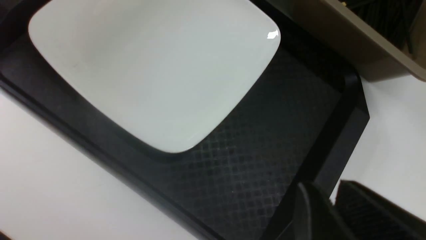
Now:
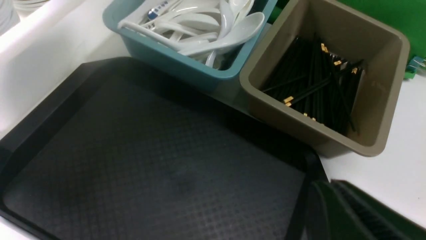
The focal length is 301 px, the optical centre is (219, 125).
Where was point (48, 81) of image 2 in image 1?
out of view
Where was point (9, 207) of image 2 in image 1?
[3, 73]
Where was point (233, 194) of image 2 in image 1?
[257, 104]
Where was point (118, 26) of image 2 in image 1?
out of view
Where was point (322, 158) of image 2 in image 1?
[364, 82]
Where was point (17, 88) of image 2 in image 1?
out of view
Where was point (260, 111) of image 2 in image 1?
[305, 12]
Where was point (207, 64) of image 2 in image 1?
out of view
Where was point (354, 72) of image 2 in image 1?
out of view
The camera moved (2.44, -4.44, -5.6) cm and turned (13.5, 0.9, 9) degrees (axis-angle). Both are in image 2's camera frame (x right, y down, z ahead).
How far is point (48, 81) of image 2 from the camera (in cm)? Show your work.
Same point in image 1: out of view, so can't triangulate
Estimated depth: about 45.8 cm
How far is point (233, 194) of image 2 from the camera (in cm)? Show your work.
Same point in image 1: (257, 104)
Lens distortion: small
Corrected for the turn = (257, 104) rotated by (-13.5, -0.9, -9) degrees = (254, 170)
Parallax in y = 170 - 194 = -24 px
Pixels from centre = 170 - 125 = 45 px
Depth = (focal length * move down - pixels from centre * move ahead) / parallax = (301 * (-4.44) - 45 * (-5.6)) / (-24) = (-1336.44 - (-252)) / (-24) = -1084.44 / (-24) = 45.2 cm
